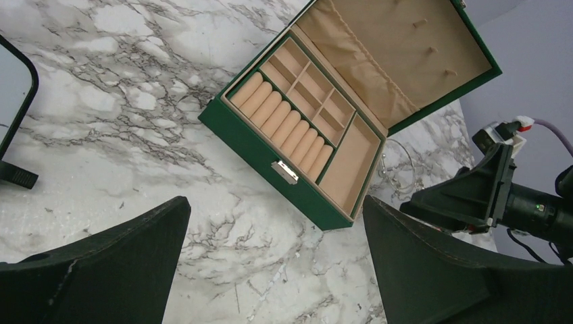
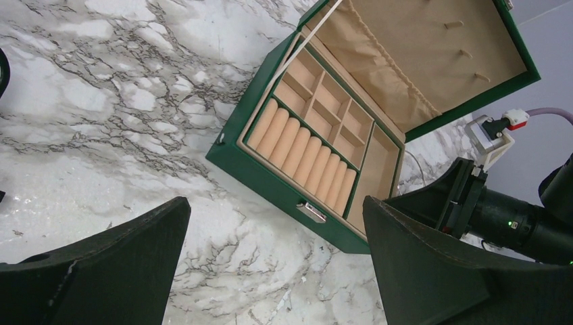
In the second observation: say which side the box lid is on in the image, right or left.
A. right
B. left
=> A
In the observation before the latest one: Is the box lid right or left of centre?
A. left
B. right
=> B
